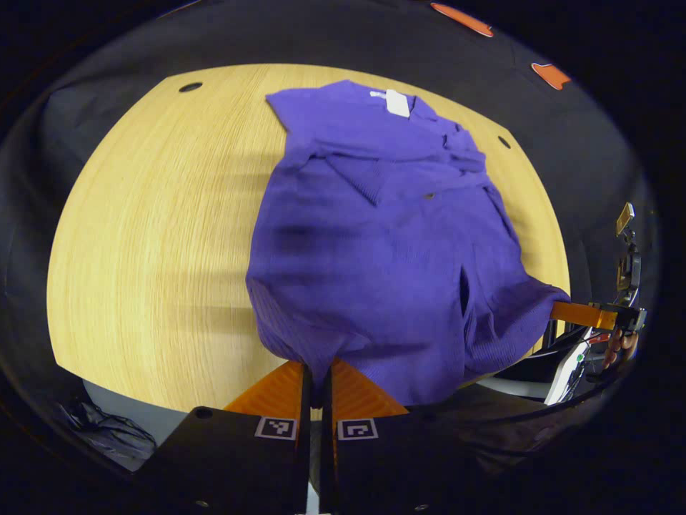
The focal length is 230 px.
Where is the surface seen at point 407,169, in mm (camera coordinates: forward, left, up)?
(233, -75, 112)

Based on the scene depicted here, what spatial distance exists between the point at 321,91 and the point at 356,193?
0.534 ft

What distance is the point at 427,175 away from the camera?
237 mm

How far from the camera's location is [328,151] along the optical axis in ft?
0.710

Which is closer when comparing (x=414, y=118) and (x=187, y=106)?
(x=187, y=106)

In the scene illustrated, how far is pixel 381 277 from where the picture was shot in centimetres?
19.9

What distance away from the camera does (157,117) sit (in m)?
0.150

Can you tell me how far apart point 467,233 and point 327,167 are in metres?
0.178

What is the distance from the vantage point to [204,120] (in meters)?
0.185

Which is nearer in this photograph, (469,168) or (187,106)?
(187,106)

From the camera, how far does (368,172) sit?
22.1 centimetres

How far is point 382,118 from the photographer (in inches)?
9.40

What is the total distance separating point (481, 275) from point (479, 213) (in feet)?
0.286

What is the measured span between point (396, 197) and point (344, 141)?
0.087 meters

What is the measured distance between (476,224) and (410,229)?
10.4 cm

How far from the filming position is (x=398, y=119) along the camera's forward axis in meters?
0.244

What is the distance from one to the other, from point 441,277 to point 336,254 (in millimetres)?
112

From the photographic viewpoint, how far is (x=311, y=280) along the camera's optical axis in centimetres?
18.5

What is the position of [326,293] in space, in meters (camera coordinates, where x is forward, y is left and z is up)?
(0.183, 0.013, -0.033)

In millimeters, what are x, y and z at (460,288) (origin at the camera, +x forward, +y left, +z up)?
(221, -127, -36)
